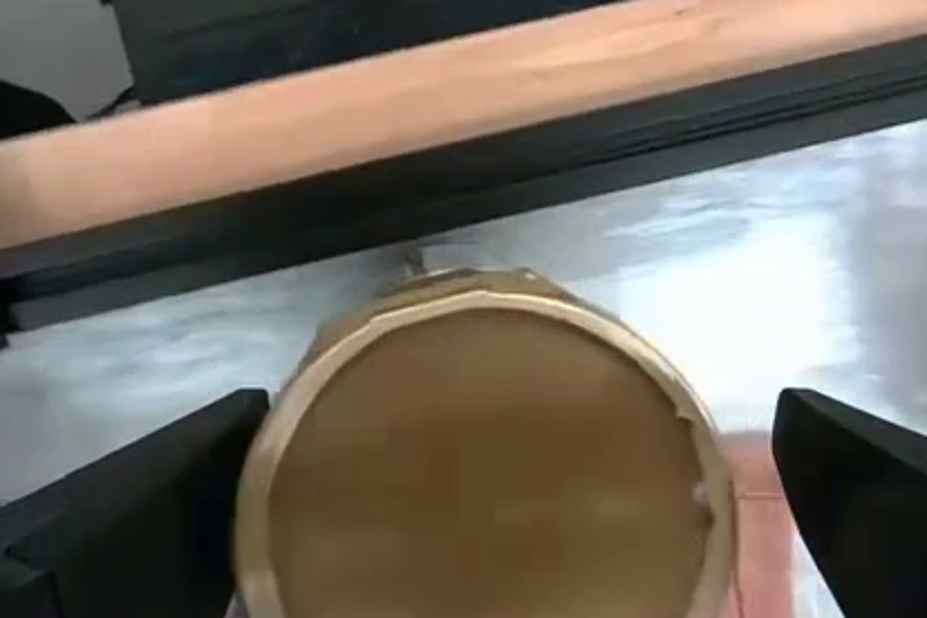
If a flash went off at the camera, which object would its light reach last, the wooden rail located at (417, 95) or the tan-lidded spice jar located at (482, 482)?
Answer: the wooden rail
If a second camera were placed far out along the first camera's view direction, facing back at it, which object would it see as more distant, the tan-lidded spice jar located at (482, 482) or the wooden rail located at (417, 95)?
Answer: the tan-lidded spice jar
Moving your eyes downward from the top of the picture, which do you hit first: the wooden rail located at (417, 95) or the tan-lidded spice jar located at (482, 482)?
Answer: the wooden rail
